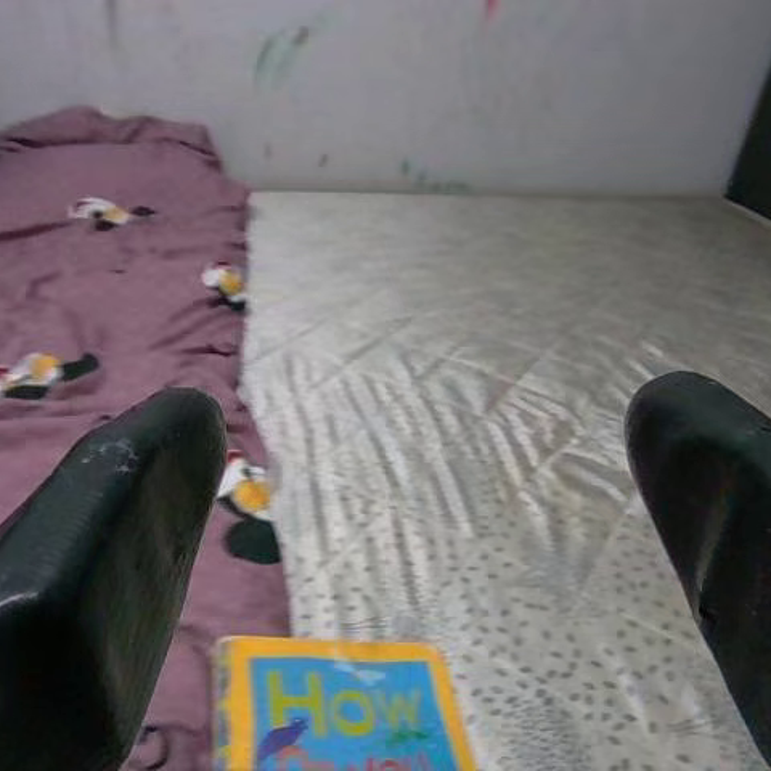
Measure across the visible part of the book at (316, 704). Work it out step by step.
Real span ≈ 16.4 cm
Opposite edges: (216, 704), (458, 704)
Span in the image = 458 - 216 = 242 px
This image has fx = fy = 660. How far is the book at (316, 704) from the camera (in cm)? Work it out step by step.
Depth = focal length * real span / span in the image = 660 * 16.4 / 242 = 44.7 cm
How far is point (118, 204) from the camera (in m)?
1.096
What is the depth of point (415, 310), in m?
0.959
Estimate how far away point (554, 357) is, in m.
0.878
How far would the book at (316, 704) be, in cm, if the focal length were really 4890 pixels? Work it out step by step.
Depth = focal length * real span / span in the image = 4890 * 16.4 / 242 = 331.4 cm
